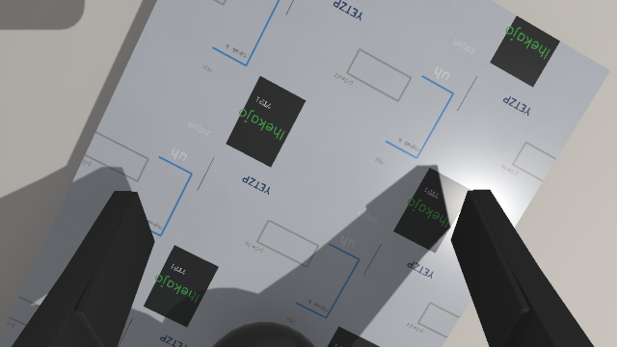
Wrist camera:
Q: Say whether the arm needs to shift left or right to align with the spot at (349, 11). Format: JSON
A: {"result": "right"}
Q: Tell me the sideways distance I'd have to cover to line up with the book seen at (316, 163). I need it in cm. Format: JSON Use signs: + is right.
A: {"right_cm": 0.4}
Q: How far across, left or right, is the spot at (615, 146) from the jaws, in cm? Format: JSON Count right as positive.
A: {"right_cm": 11.0}
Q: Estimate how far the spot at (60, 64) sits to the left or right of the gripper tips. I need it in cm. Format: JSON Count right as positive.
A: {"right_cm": -8.1}
